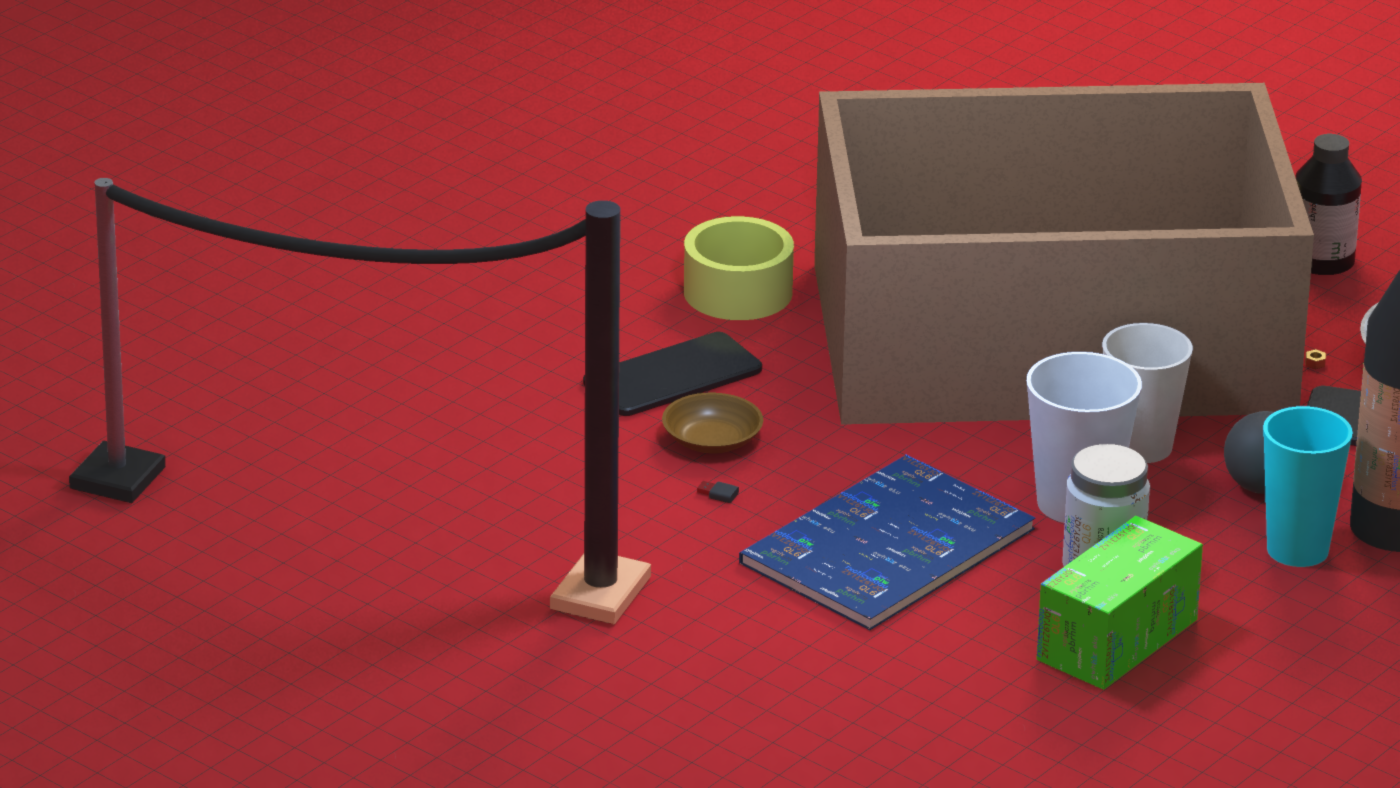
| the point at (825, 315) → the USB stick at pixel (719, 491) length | 0.3 m. |
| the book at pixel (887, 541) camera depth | 4.4 m. |
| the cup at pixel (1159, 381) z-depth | 4.5 m. |
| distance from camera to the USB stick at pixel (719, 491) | 4.5 m. |
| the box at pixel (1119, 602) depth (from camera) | 4.2 m. |
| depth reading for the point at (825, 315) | 4.7 m. |
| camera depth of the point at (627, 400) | 4.6 m. |
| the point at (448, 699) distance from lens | 4.2 m. |
